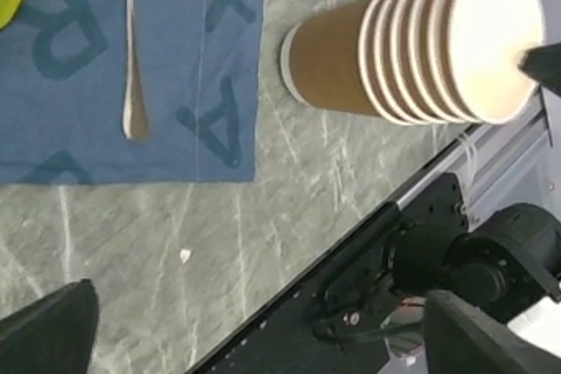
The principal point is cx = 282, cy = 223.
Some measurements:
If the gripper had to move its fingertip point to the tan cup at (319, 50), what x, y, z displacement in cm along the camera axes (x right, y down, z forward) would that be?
(3.0, -13.0, 26.9)

